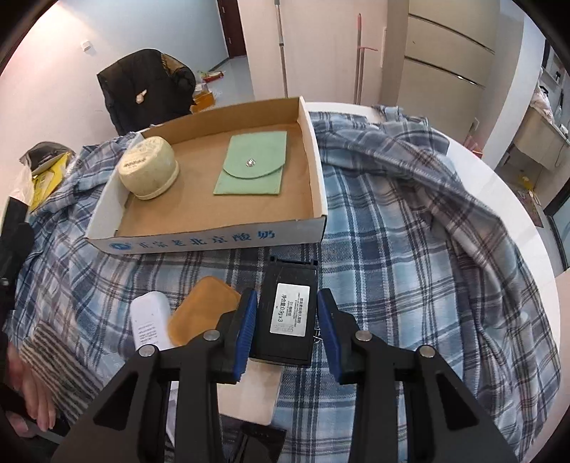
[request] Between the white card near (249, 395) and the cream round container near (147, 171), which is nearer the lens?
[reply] The white card is nearer the lens.
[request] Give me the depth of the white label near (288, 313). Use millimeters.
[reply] Around 117 millimeters.
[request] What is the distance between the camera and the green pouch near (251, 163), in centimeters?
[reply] Maybe 22.7 centimeters.
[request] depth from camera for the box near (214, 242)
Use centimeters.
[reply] It's roughly 16.8 centimeters from the lens.
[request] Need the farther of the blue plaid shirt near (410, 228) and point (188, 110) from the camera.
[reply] Point (188, 110) lies farther out.
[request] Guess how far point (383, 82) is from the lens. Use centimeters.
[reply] Approximately 107.4 centimeters.
